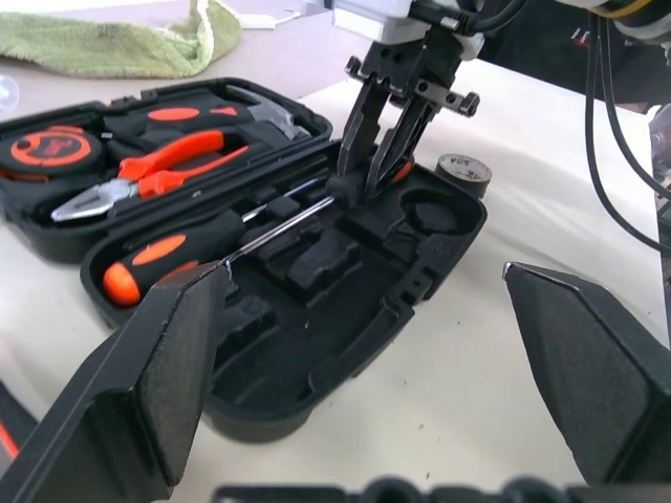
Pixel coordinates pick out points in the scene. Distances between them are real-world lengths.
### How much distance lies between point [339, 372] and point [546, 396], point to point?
about 10.5 cm

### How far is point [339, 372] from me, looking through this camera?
about 17.7 cm

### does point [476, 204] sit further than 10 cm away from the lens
yep

